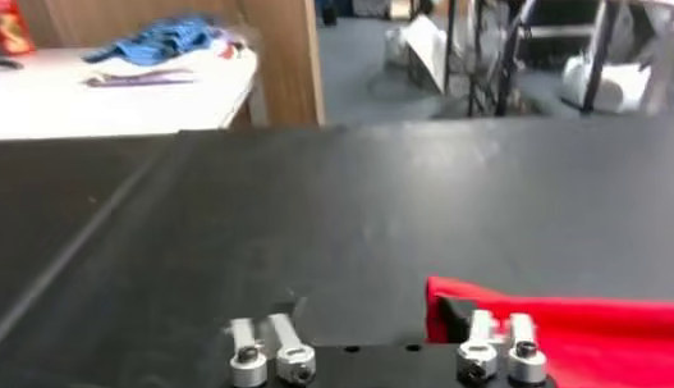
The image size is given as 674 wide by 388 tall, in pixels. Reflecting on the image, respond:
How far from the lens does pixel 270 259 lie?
0.322m

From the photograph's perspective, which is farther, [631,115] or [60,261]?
[631,115]

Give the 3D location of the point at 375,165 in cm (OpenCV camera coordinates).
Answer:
(4.1, -2.9, 44.3)

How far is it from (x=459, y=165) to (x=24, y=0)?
1.243m

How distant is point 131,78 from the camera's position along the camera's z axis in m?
0.752

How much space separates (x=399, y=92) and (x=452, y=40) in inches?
20.93

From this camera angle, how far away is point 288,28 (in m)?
0.959

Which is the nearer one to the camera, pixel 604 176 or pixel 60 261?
pixel 60 261

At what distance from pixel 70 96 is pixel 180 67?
18.6 centimetres

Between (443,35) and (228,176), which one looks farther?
(443,35)

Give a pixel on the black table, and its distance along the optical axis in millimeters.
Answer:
[333, 211], 373 millimeters

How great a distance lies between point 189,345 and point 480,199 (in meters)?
0.265

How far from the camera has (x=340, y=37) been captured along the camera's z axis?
16.100ft

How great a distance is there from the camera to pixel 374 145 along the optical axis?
485 mm

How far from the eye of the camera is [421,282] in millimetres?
290

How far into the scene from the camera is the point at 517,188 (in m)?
0.389

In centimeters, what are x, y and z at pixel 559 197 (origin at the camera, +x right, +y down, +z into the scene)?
(20.3, 0.3, 37.3)

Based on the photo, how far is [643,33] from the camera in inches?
97.60
